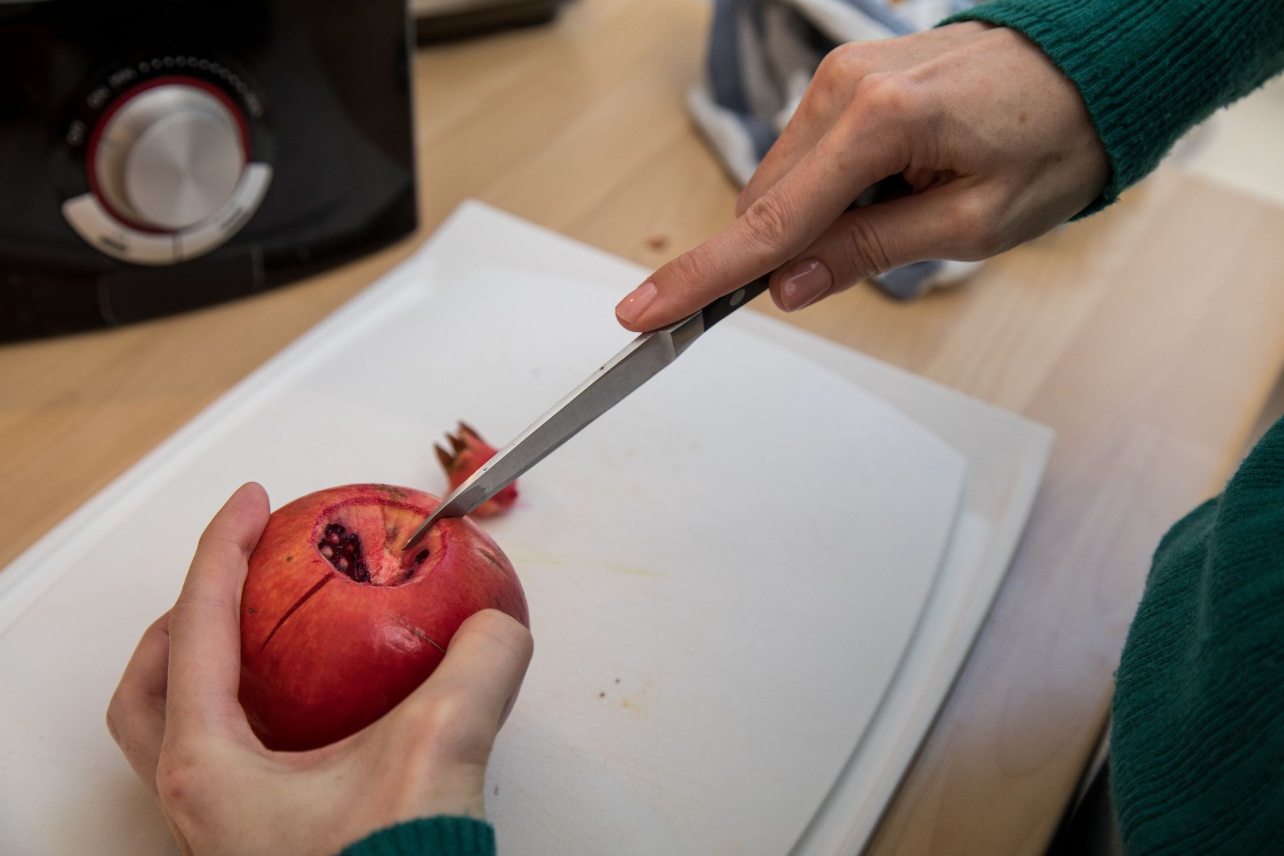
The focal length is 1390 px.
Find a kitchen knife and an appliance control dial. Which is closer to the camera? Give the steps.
Kitchen knife: at (587, 403), depth ≈ 38.6 cm
Appliance control dial: at (168, 155), depth ≈ 49.3 cm
Comparison: 38.6 < 49.3
Closer to the camera: kitchen knife
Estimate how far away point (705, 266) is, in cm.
39.7
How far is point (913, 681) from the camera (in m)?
0.45
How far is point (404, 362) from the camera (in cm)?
53.2
